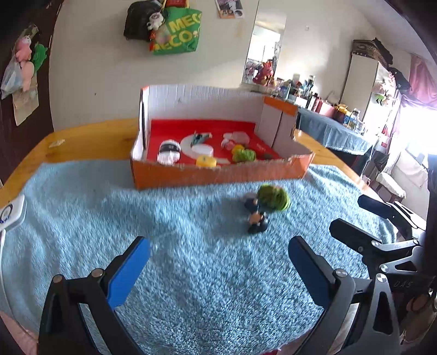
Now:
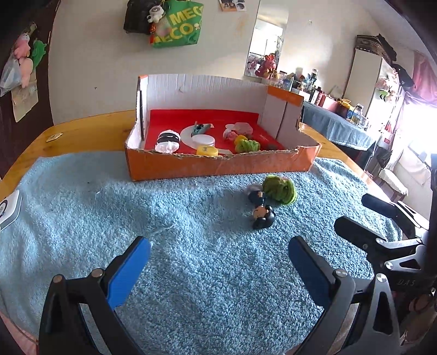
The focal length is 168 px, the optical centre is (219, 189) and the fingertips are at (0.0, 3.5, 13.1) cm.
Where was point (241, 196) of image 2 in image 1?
[237, 204]
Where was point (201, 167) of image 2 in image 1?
[201, 177]
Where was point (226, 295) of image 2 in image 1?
[224, 293]
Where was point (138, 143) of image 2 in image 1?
[141, 153]
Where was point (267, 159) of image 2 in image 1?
[262, 168]
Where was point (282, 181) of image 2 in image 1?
[276, 190]
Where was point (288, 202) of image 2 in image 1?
[281, 209]
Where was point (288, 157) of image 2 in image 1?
[282, 166]
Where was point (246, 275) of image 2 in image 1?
[242, 275]
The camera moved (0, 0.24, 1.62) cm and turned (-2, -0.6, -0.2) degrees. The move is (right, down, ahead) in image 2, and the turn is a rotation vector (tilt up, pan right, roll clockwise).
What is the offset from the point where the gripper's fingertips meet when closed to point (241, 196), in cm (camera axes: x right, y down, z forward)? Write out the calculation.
In image 1: (237, 204)
Lens distortion: small
Without the rotation = (237, 204) rotated by (2, 0.6, 0.2) degrees = (239, 198)
Parallax in x = 239 - 241 = -2 px, too small to triangulate
Depth by eye ~ 19.3 cm
Right of the camera = (x - centre x) * depth / focal length = (241 - 219) * 19.3 / 168 = 2.5 cm
Down from the camera = (y - centre y) * depth / focal length = (196 - 189) * 19.3 / 168 = 0.8 cm
Offset = (right, down, depth) - fingertips = (2.5, 0.8, 19.3) - (0.0, 3.5, 13.1) = (2.5, -2.7, 6.2) cm
Would the fingertips close on that exact spot? no
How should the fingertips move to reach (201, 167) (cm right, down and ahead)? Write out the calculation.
In image 1: (201, 177)
Lens distortion: small
Without the rotation = (201, 177) rotated by (2, 0.6, 0.2) degrees = (203, 171)
Parallax in y = 171 - 167 = 4 px, too small to triangulate
Depth by eye ~ 19.0 cm
Right of the camera = (x - centre x) * depth / focal length = (201 - 219) * 19.0 / 168 = -2.0 cm
Down from the camera = (y - centre y) * depth / focal length = (167 - 189) * 19.0 / 168 = -2.5 cm
Offset = (right, down, depth) - fingertips = (-2.0, -2.5, 19.0) - (0.0, 3.5, 13.1) = (-2.0, -6.0, 5.9) cm
Would the fingertips close on that exact spot? no
